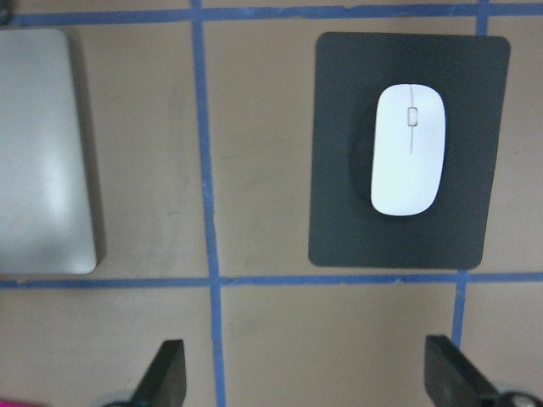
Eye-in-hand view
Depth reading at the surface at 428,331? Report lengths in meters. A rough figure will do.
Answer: 0.39m.
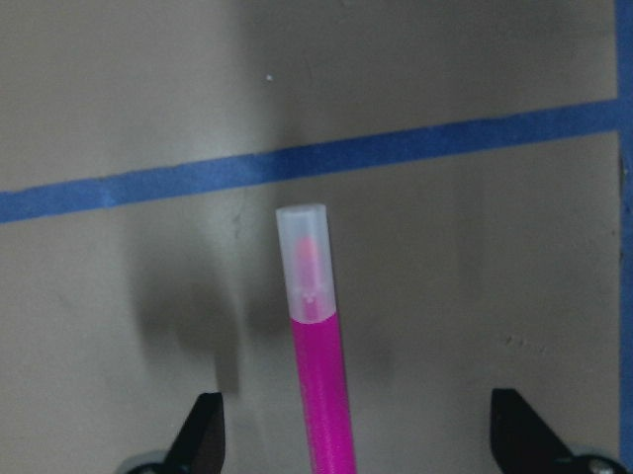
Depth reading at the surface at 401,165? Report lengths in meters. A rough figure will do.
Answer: 0.14m.
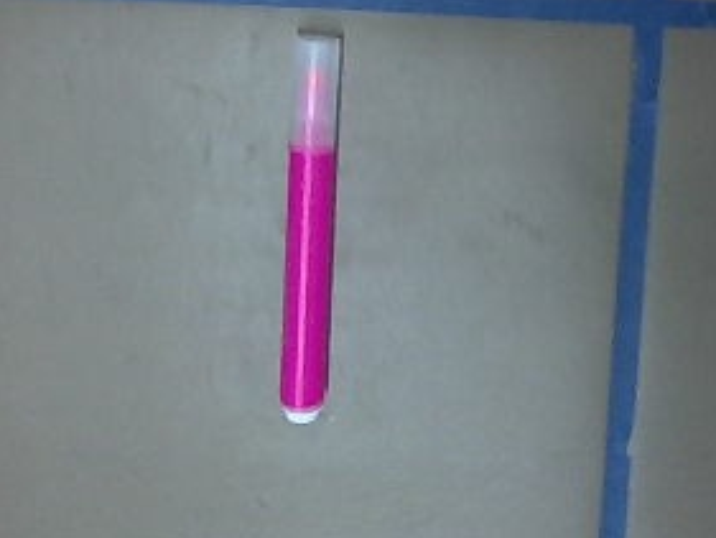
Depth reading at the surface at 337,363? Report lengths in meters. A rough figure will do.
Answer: 0.41m.
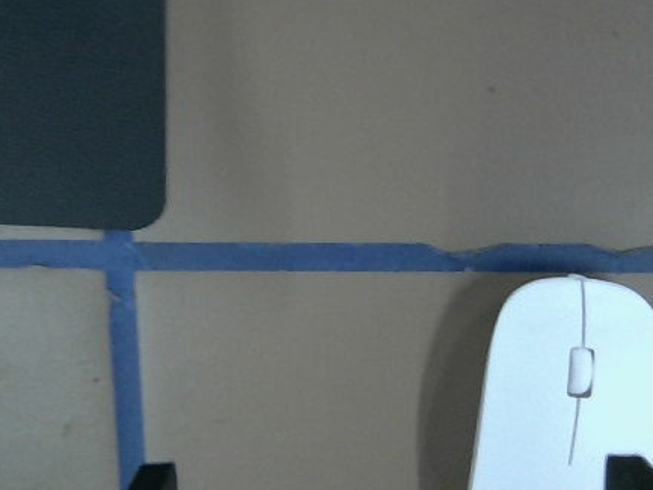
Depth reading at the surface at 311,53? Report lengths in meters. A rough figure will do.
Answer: 0.22m.
